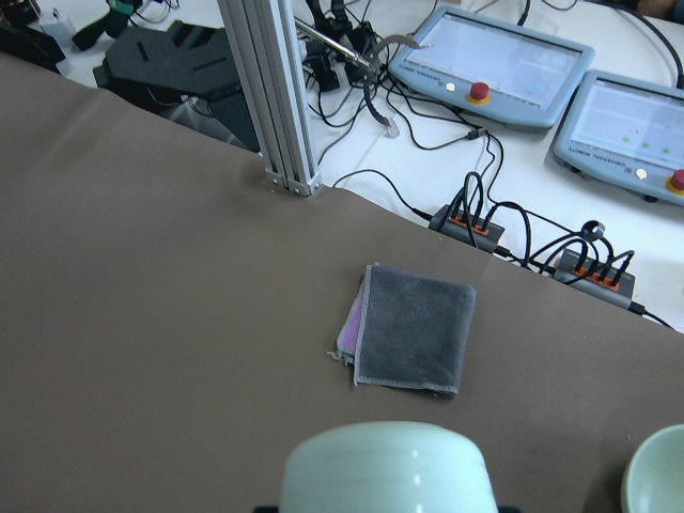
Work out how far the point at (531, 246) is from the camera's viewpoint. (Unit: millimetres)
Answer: Roughly 683 millimetres.
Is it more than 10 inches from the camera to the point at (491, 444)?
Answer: Yes
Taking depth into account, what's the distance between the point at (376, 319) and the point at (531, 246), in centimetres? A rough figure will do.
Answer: Around 28 centimetres.
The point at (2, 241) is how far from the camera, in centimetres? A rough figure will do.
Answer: 63 centimetres.
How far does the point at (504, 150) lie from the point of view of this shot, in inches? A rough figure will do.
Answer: 31 inches.
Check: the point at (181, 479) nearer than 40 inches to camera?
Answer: Yes
